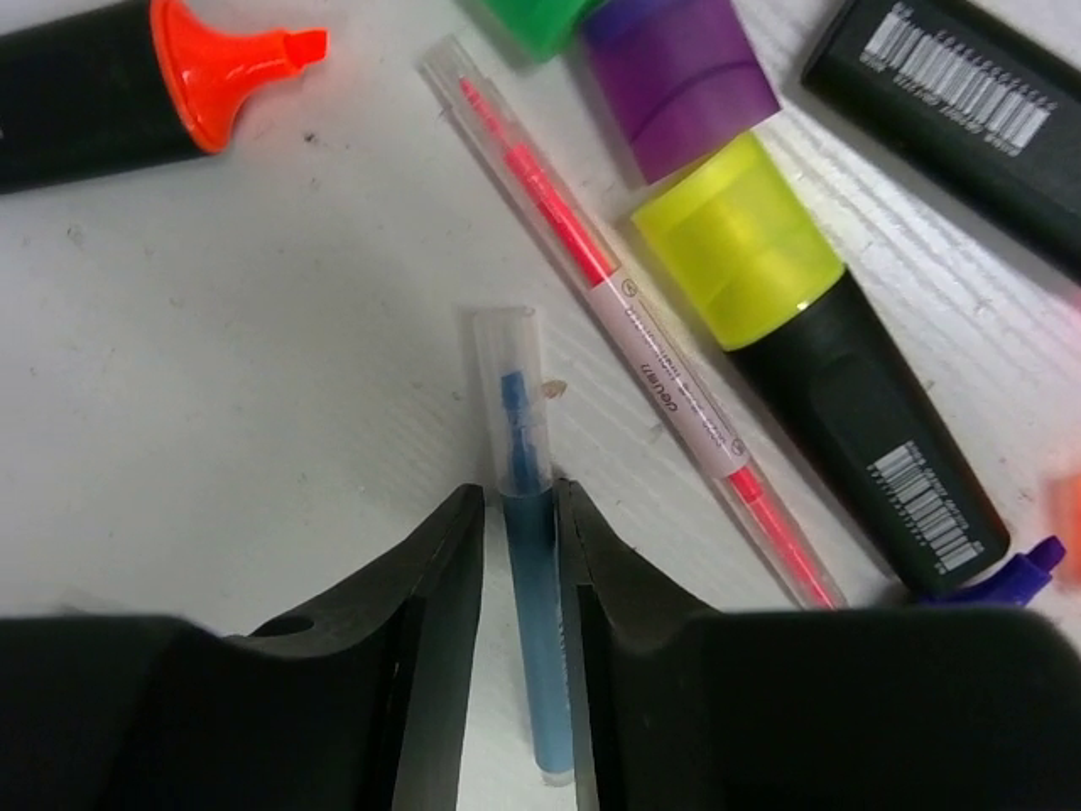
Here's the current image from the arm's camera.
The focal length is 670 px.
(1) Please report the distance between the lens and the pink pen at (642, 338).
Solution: Approx. 13.8 centimetres
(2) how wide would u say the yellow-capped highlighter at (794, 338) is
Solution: Approx. 2.5 centimetres
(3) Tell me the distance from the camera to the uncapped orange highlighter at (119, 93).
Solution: Approx. 11.6 centimetres
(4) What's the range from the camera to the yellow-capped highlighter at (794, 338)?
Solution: Approx. 12.2 centimetres
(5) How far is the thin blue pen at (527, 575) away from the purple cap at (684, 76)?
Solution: Approx. 10.5 centimetres
